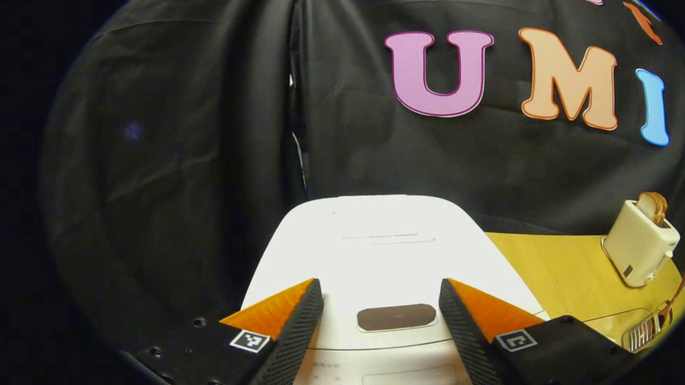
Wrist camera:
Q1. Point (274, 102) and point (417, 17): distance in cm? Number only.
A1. 48.3

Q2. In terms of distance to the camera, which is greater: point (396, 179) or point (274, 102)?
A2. point (396, 179)

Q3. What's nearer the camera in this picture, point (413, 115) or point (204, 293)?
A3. point (204, 293)

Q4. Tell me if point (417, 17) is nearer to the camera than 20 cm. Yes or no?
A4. no

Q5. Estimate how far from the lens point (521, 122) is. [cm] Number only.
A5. 42.7

